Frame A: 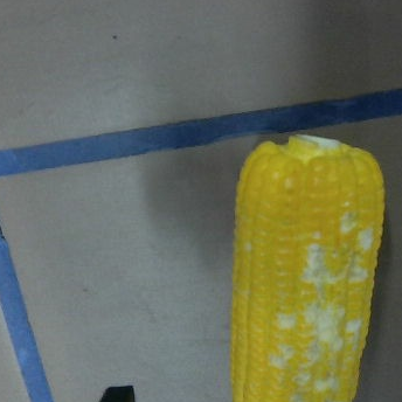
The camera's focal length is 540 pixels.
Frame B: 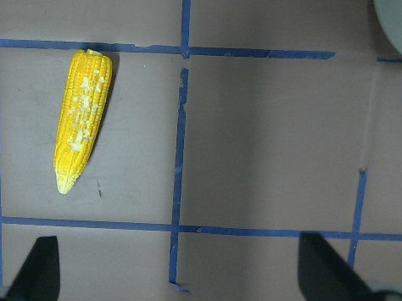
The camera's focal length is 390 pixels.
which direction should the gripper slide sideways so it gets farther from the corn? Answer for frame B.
right
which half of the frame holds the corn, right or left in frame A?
right
